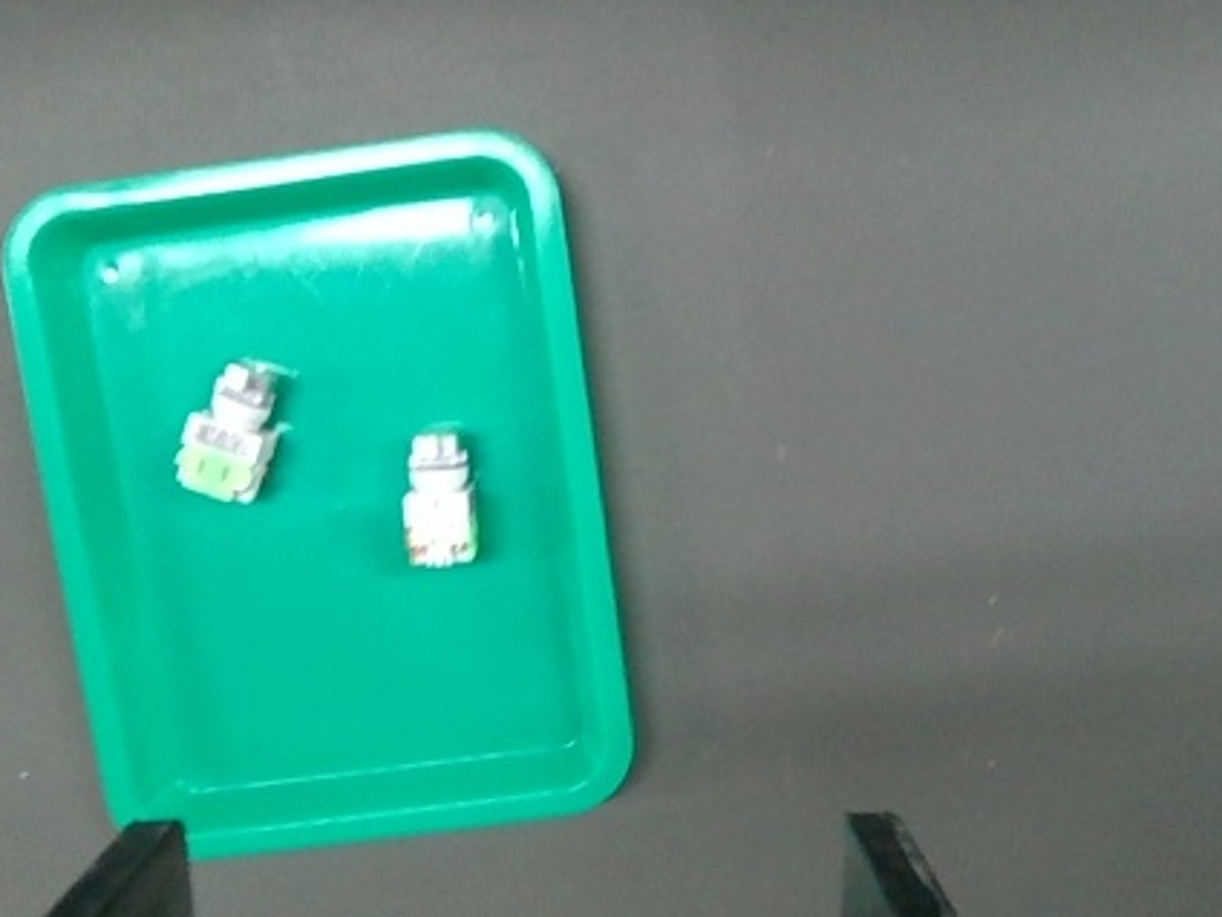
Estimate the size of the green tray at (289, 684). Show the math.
True size ~ 33.4 cm
Edges: (272, 162), (366, 839)
Apparent size = sqrt((366 - 272)**2 + (839 - 162)**2) = 683 px
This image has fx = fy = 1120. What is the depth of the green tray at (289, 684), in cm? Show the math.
Depth = focal length * true size / apparent size = 1120 * 33.4 / 683 = 54.8 cm
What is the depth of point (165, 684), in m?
0.579
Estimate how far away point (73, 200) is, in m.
0.522
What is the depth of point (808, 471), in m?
0.562
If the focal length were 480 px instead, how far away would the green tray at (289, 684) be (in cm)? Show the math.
Depth = focal length * true size / apparent size = 480 * 33.4 / 683 = 23.5 cm
